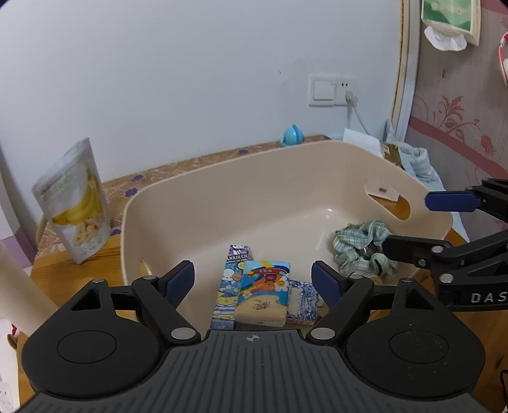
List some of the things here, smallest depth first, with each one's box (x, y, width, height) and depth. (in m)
- blue cartoon box: [234, 261, 56, 66], 0.205 m
- blue white patterned box: [287, 280, 31, 45], 0.225 m
- blue cartoon box: [210, 245, 42, 85], 0.241 m
- banana chip pouch: [32, 138, 79, 126], 0.249 m
- green plaid cloth: [333, 220, 64, 60], 0.260 m
- beige plastic bin: [121, 141, 331, 193], 0.334 m
- blue toy: [280, 125, 25, 22], 0.492 m
- light blue cloth: [383, 120, 86, 122], 0.535 m
- white wall socket: [309, 73, 47, 34], 0.569 m
- white plug: [345, 90, 25, 45], 0.592 m

